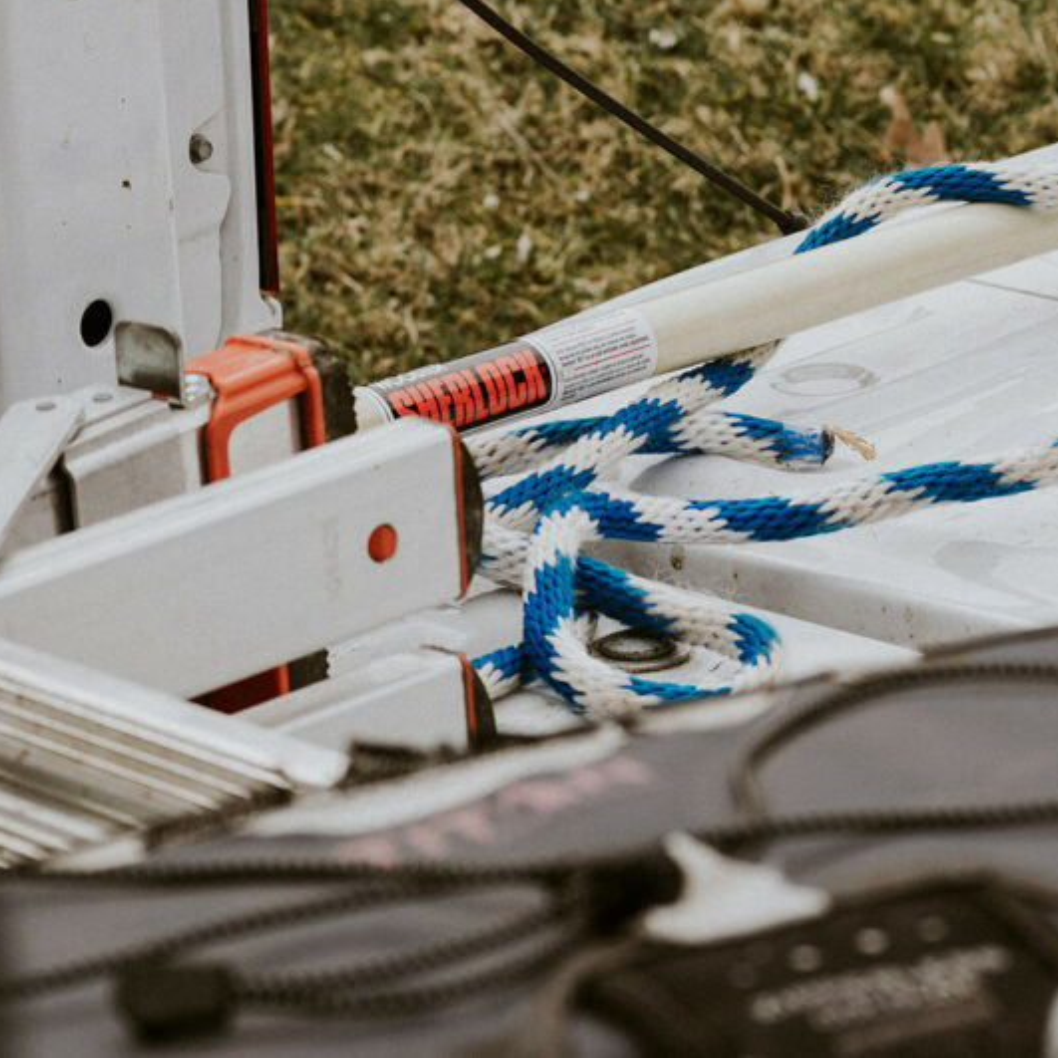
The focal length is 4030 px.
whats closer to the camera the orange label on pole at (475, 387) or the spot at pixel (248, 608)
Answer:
The spot at pixel (248, 608) is the nearer one.
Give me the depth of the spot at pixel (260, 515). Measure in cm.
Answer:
Maybe 146.3 cm.
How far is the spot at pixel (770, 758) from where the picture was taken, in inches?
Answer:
It's roughly 44.9 in from the lens.
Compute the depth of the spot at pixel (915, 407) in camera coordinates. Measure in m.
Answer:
About 2.034 m from the camera.
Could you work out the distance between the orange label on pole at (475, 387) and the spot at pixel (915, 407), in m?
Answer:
About 0.333 m, straight-line.
